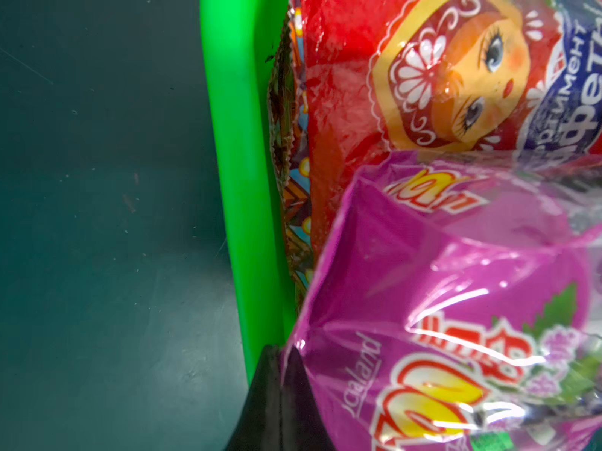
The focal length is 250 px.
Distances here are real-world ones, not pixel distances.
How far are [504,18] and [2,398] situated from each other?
0.338 metres

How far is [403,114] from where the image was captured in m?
0.120

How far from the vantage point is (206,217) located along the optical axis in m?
0.175

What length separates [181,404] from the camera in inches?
7.36

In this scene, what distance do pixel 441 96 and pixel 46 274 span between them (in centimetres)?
24.0

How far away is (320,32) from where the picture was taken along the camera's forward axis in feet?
0.340

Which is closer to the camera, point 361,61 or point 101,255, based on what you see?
point 361,61

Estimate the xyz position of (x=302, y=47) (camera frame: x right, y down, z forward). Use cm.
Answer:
(0.0, -6.9, 10.4)

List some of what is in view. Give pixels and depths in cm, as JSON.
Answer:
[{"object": "red bag", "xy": [451, 77], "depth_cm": 11.6}]

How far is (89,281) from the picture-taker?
0.155 m

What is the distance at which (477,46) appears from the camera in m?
0.115

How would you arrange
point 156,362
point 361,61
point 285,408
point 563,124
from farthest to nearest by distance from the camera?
point 156,362, point 563,124, point 361,61, point 285,408

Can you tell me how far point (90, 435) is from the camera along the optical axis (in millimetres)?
168

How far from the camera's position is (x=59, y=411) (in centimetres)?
16.0

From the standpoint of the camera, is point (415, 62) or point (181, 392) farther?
point (181, 392)

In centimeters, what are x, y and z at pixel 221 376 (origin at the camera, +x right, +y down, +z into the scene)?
(-6.3, 11.0, 19.5)

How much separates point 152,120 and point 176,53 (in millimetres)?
43

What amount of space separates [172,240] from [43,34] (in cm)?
13.3
